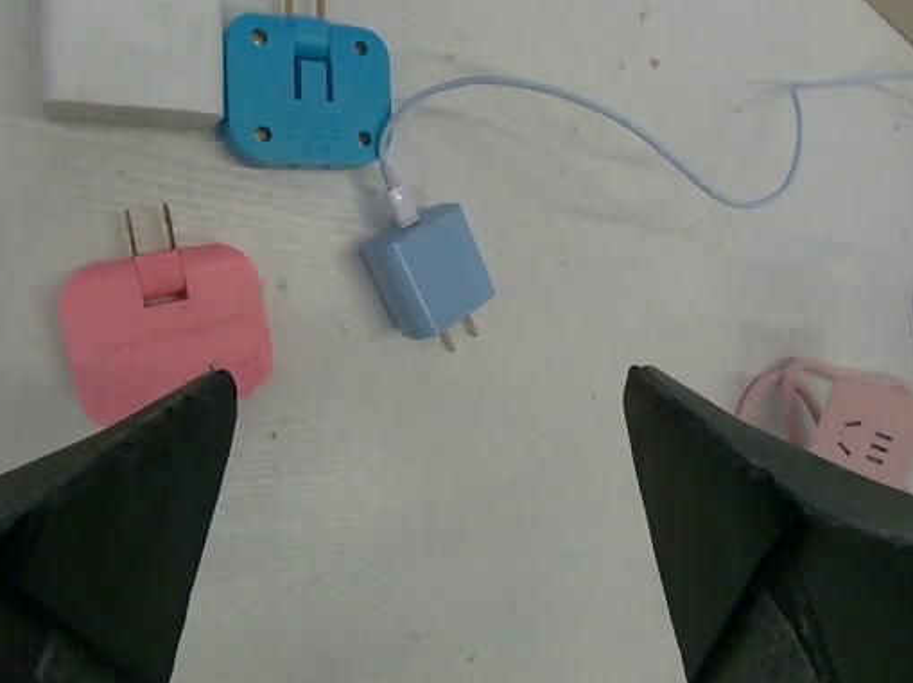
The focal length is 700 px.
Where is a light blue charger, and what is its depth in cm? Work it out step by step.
Pixel: (426, 266)
Opposite edges: (386, 306), (481, 258)
Size in pixels = sqrt((481 - 386)^2 + (306 - 258)^2) = 106 px
Real size ≈ 4.3 cm
Distance from the camera = focal length * real size / size in pixels = 700 * 4.3 / 106 = 28.4 cm
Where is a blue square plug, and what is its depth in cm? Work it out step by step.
Pixel: (302, 90)
Opposite edges: (304, 167), (311, 17)
Size in pixels = sqrt((311 - 304)^2 + (167 - 17)^2) = 150 px
Real size ≈ 5.8 cm
Distance from the camera = focal length * real size / size in pixels = 700 * 5.8 / 150 = 27.1 cm
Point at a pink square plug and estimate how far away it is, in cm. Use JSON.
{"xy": [164, 330], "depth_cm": 23.7}
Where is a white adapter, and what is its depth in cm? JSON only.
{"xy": [128, 22], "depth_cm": 21.8}
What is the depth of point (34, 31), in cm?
23.2
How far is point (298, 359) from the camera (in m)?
0.277
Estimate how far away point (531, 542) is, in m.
0.335
